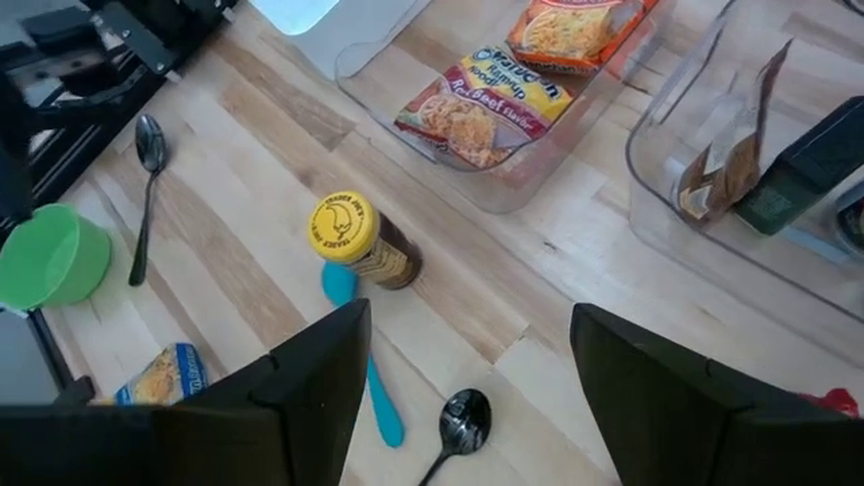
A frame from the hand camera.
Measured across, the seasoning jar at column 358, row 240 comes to 4 cm.
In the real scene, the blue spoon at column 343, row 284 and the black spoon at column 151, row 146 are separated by 32 cm, point to point.
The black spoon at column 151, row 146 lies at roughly 51 cm from the camera.
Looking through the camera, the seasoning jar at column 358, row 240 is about 29 cm away.
